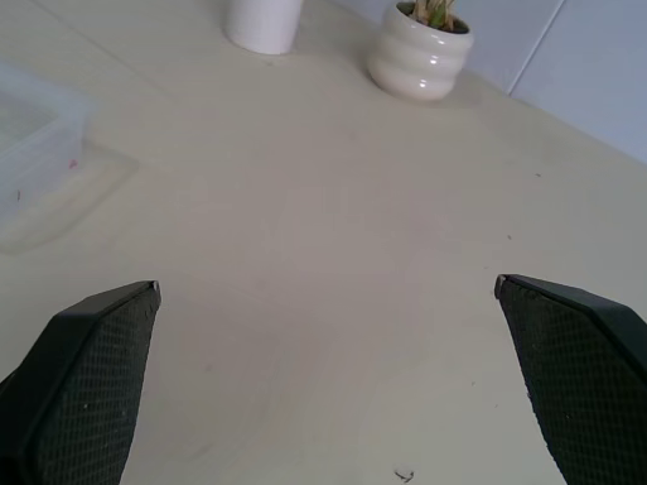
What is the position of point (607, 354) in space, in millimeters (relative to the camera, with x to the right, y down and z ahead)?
(40, 16, 73)

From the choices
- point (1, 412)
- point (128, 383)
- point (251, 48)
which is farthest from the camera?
point (251, 48)

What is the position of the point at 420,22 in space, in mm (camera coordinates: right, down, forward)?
(107, -246, 566)

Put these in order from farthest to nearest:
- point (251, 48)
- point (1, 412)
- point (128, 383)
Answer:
point (251, 48) → point (128, 383) → point (1, 412)

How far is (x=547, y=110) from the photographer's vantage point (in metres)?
0.696

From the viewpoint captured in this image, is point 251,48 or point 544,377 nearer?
point 544,377

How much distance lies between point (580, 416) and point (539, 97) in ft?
2.296

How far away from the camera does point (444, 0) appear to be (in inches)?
21.98

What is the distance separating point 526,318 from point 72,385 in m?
0.078

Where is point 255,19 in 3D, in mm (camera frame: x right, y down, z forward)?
(-73, -238, 530)

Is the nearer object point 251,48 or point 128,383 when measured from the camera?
point 128,383

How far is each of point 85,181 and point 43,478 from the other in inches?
11.45

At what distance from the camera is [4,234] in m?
0.261

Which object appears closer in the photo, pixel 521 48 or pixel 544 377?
pixel 544 377

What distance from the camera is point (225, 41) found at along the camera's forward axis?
55.2 cm

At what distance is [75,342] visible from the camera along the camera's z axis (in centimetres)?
6.8

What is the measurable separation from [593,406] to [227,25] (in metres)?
0.570

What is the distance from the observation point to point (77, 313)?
0.243 ft

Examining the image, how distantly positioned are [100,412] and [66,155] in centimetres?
27.7

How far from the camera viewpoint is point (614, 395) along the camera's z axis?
7.1 cm

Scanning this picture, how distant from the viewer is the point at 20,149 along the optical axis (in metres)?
0.262

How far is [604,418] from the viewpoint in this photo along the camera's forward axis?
0.073 m

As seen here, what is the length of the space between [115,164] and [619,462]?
1.084 ft
